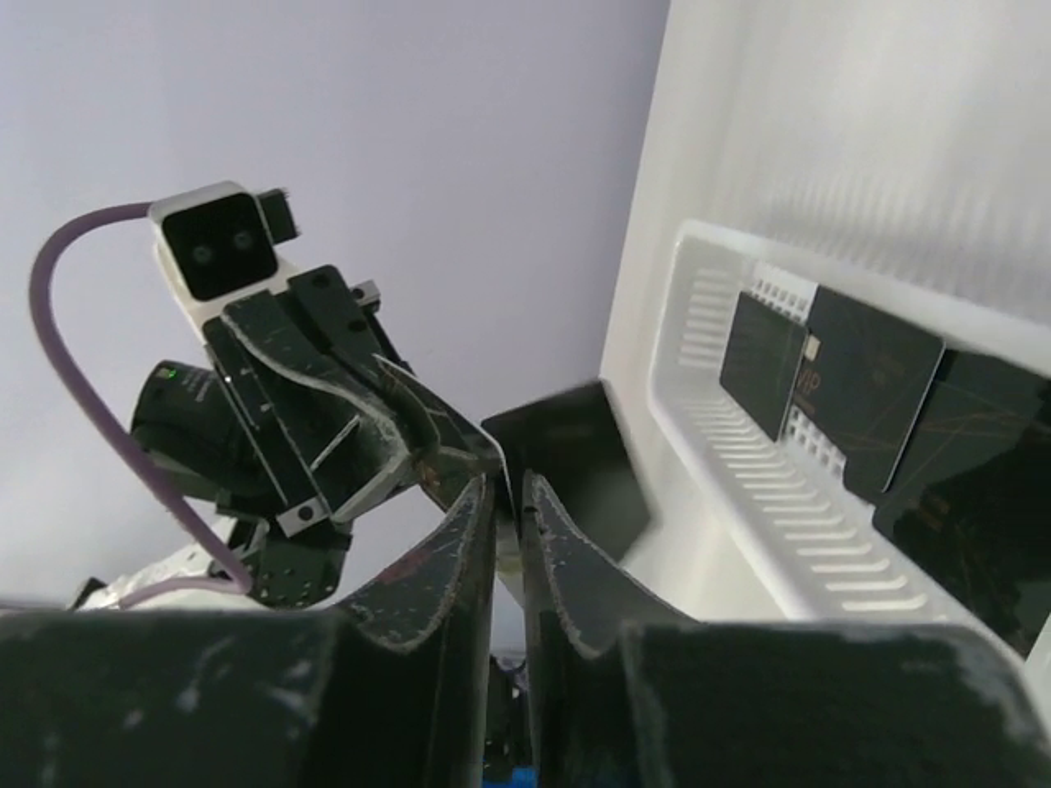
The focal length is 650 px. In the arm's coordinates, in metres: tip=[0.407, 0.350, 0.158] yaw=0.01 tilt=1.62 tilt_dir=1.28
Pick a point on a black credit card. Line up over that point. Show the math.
Black credit card: at (764, 348)
Where the gripper would land: (1005, 552)
Error right in the picture: about -0.026 m
Error up in the picture: about 0.156 m
Picture right, in the arm's axes = (cos(yaw), sin(yaw)) = (cos(0.01), sin(0.01)) = (1.000, 0.010)
Picture up, in the arm's axes = (-sin(yaw), cos(yaw)) = (-0.010, 1.000)
Move = error right * picture right + error up * picture up = -0.026 * (1.000, 0.010) + 0.156 * (-0.010, 1.000) = (-0.028, 0.156) m
Goal = tip + move = (0.407, 0.350) + (-0.028, 0.156) = (0.379, 0.506) m
Length of the move = sqrt((-0.028)^2 + 0.156^2) = 0.158 m
Lined up before moving (within 0.02 m)? 0.158 >= 0.02, so no
